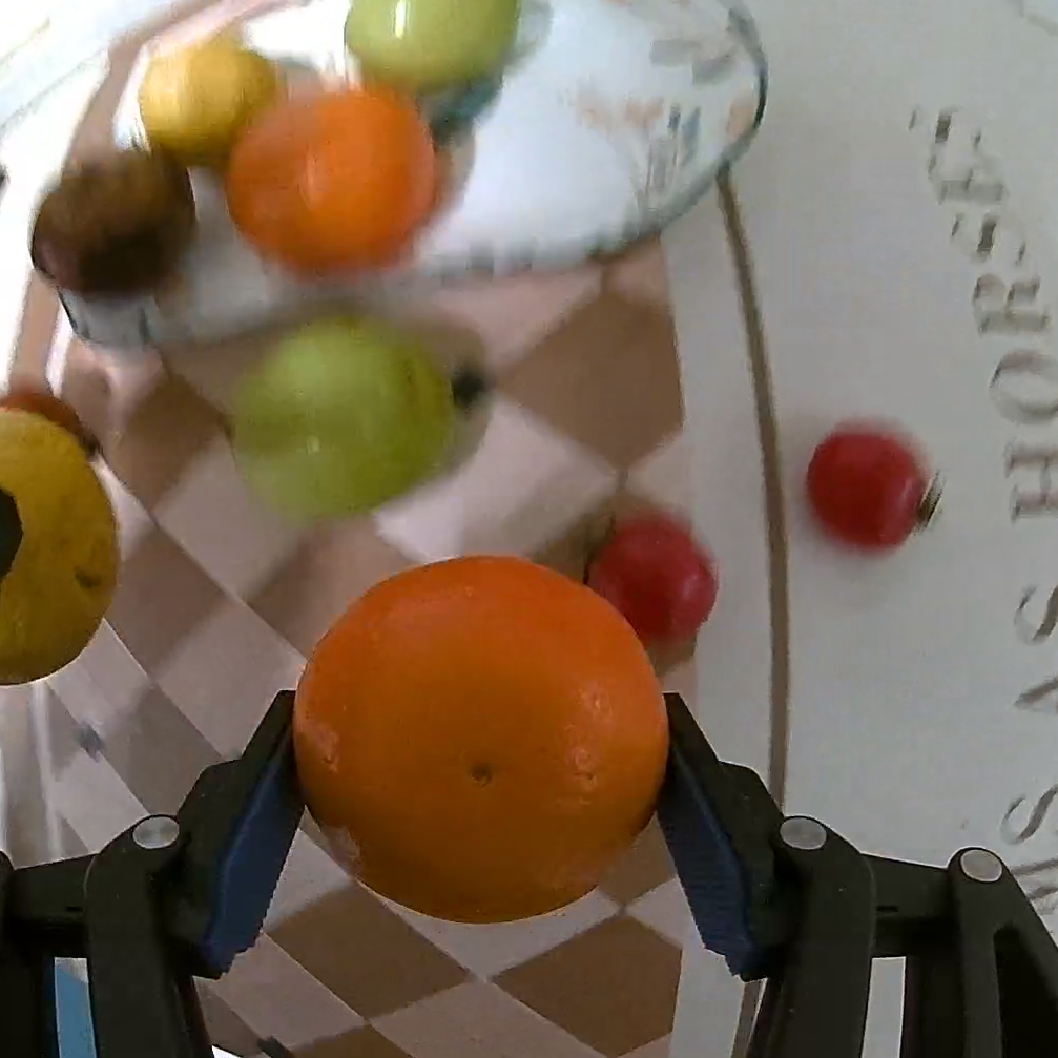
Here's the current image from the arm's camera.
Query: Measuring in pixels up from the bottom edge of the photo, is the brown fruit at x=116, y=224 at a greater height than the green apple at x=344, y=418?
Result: yes
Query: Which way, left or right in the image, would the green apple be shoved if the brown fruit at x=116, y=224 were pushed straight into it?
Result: right
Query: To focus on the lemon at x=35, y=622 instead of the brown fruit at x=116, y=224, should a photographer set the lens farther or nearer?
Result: nearer
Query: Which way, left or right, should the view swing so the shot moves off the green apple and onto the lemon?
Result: left
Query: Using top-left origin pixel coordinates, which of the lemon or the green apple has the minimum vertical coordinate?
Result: the green apple
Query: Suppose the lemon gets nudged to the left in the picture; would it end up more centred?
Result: no
